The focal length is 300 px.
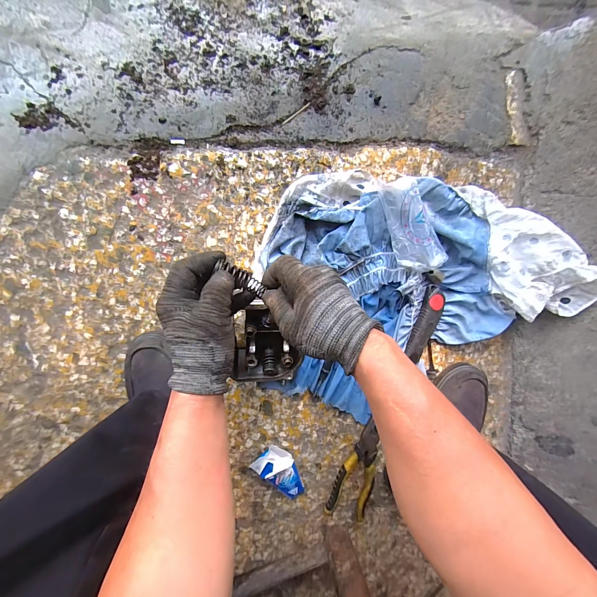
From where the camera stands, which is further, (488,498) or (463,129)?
(463,129)

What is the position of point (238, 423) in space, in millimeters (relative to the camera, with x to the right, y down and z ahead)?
(-102, 214, 513)

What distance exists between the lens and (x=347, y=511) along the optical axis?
551mm

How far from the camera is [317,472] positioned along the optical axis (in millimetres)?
537

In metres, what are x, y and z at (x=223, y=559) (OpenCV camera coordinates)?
(-0.059, 0.205, 0.236)

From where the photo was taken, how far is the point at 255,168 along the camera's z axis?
18.33 inches

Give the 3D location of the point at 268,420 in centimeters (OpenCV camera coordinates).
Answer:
(-5.1, 21.0, 51.8)

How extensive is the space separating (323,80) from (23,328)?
60.3 cm

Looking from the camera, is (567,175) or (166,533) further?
(567,175)

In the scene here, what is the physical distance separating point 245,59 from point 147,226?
300 millimetres

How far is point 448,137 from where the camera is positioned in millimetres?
487

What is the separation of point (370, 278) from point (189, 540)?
38.3 cm

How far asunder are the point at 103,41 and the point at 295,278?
501 mm

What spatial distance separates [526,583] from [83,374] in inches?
22.50

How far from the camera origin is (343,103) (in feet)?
1.54

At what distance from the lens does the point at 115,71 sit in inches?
17.75

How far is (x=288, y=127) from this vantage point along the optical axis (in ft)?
1.53

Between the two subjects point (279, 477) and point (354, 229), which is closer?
point (354, 229)

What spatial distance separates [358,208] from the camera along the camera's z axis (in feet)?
1.51

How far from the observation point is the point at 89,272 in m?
0.46

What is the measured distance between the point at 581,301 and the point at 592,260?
2.56 inches
